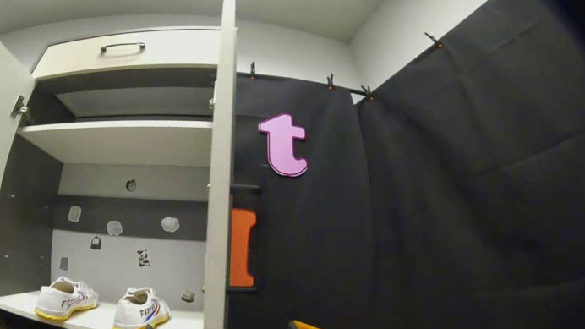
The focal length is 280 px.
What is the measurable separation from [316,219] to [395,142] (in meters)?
0.483

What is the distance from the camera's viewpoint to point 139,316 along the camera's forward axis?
12.68 inches

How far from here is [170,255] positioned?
62.9 centimetres

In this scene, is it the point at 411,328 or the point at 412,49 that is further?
the point at 412,49

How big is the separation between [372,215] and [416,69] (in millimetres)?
707

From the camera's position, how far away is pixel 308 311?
81.0 centimetres

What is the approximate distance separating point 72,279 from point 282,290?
0.682 meters

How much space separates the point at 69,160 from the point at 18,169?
0.701 feet

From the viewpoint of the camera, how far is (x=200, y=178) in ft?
2.438

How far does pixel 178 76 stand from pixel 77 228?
557 millimetres

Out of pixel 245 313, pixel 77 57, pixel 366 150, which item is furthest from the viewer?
pixel 366 150

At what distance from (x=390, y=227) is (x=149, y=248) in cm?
84.1

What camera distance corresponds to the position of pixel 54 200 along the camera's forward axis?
549 mm

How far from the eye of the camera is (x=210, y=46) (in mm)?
572

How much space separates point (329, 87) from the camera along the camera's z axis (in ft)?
4.266

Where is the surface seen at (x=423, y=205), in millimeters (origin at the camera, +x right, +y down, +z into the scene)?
(468, 138, 863)

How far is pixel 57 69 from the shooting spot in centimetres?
43.5

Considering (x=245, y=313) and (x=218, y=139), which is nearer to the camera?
(x=218, y=139)

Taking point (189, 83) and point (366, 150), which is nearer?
point (189, 83)

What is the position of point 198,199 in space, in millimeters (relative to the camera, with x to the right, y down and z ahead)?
(-263, 109, 717)

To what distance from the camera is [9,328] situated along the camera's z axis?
0.769 ft

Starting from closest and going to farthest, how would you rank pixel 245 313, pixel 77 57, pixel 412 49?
pixel 77 57 → pixel 245 313 → pixel 412 49

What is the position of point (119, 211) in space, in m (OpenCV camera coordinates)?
(-0.475, 0.142, 0.626)
